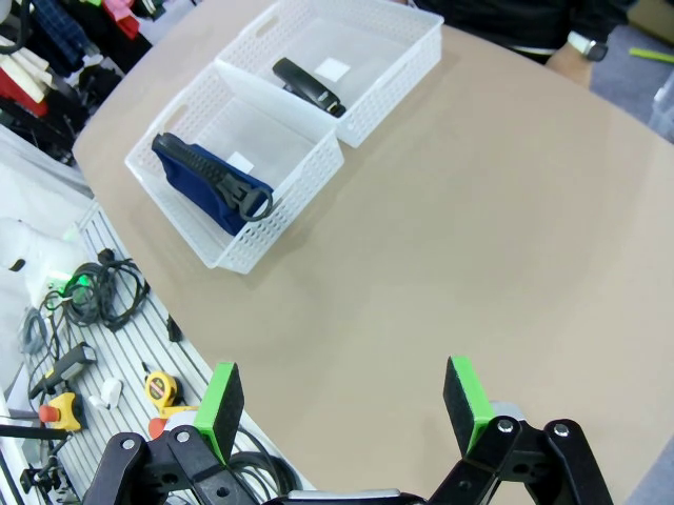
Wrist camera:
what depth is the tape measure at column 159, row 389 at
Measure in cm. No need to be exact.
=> 58 centimeters
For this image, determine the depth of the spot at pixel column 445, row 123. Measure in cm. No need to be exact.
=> 45 centimeters
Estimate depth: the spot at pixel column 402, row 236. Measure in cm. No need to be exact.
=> 43 centimeters
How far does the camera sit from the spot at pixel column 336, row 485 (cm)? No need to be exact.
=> 36 centimeters
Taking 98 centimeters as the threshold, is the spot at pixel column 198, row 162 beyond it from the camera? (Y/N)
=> N
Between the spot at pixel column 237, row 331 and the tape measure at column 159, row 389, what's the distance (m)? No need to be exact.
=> 0.26 meters
